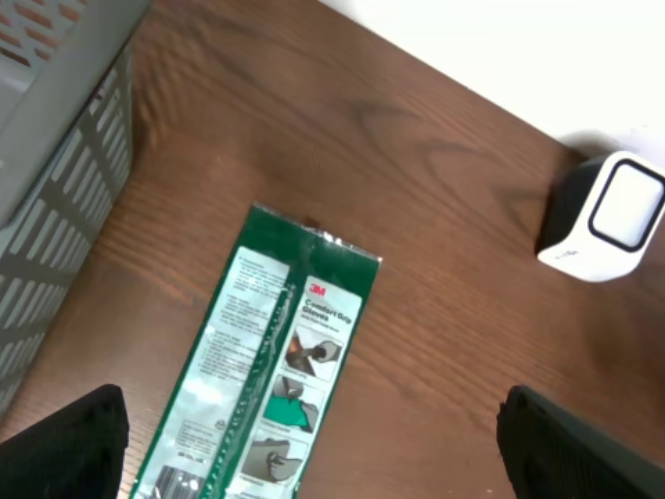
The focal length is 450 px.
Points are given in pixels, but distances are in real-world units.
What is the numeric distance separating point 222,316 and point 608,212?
403 millimetres

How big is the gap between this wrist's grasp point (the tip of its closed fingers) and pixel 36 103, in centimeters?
12.9

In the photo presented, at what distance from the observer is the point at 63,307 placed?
1.230 feet

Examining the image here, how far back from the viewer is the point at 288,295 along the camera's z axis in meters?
0.424

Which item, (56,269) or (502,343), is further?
(502,343)

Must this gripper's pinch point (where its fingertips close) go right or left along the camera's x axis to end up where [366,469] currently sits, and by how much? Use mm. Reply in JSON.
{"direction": "right", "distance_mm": 38}

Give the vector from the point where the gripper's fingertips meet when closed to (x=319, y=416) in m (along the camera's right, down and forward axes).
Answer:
(-0.007, 0.120, 0.318)

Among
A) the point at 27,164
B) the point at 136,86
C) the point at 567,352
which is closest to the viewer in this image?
the point at 27,164

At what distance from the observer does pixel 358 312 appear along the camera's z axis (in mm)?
447

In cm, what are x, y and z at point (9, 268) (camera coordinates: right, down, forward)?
(-14.2, 0.8, 19.0)

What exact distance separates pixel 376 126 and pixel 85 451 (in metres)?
0.458

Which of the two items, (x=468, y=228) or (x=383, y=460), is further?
(x=468, y=228)

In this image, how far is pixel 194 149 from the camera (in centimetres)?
43.0

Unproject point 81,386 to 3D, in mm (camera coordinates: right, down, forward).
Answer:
(-213, 116, 369)

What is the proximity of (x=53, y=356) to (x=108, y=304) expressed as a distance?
6.1 centimetres

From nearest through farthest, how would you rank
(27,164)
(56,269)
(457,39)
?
(27,164) < (56,269) < (457,39)

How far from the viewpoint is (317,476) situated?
41.6 centimetres

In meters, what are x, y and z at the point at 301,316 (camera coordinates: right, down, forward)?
(-0.030, 0.063, 0.422)

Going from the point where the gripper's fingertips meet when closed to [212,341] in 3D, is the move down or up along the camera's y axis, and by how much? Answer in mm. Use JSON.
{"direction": "down", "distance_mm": 49}

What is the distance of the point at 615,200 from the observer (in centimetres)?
47.4

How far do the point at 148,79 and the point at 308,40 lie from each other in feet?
0.571

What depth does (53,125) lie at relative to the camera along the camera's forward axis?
0.140 m

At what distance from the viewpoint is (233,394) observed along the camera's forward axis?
39.2 cm

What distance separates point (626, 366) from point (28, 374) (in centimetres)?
62.4

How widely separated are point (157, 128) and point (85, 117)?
23.7cm

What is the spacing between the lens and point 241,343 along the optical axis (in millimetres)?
404

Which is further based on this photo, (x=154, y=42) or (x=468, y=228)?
(x=468, y=228)
